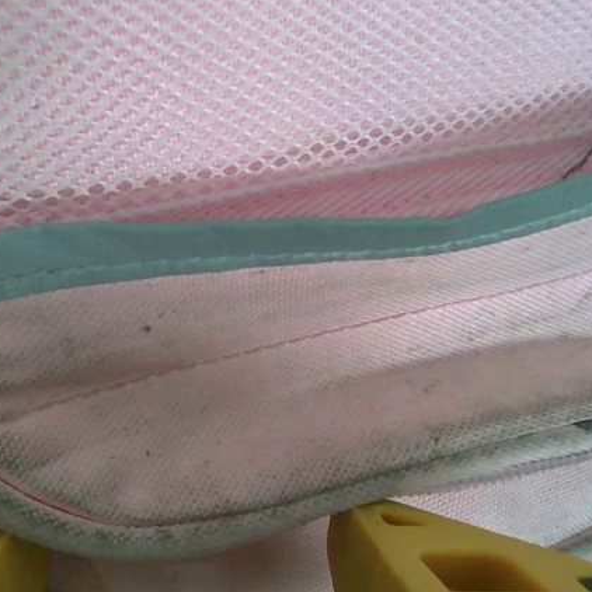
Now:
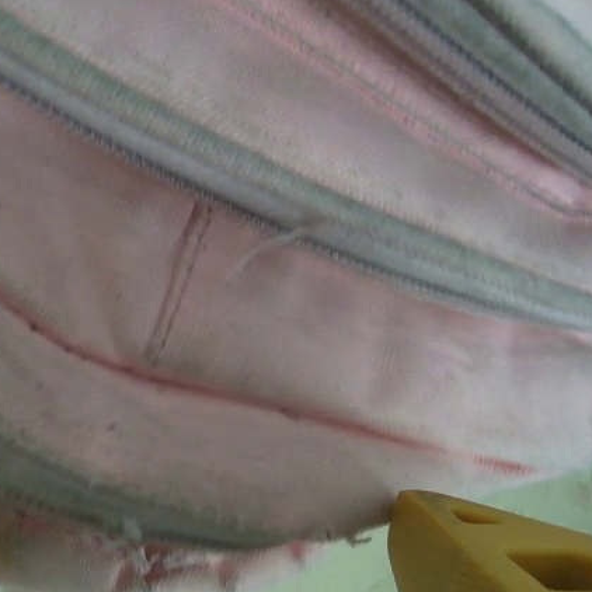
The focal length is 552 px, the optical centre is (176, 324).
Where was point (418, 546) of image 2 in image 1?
on the gripper
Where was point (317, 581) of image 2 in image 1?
out of view
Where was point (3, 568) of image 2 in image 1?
moved
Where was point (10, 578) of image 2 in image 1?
moved
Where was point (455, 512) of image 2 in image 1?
on the gripper
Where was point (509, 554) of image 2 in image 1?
on the gripper
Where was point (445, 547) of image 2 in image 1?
on the gripper
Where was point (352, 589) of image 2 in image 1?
out of view
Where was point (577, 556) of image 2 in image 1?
on the gripper
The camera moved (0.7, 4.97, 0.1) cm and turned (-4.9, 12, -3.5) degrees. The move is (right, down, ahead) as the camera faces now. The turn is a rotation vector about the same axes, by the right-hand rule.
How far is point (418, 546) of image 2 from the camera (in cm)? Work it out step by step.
In image 1: it moves with the camera, so can't triangulate
Estimated depth ≈ 8.4 cm
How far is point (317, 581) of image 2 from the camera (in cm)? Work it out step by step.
In image 1: out of view, so can't triangulate
Estimated depth ≈ 20.6 cm
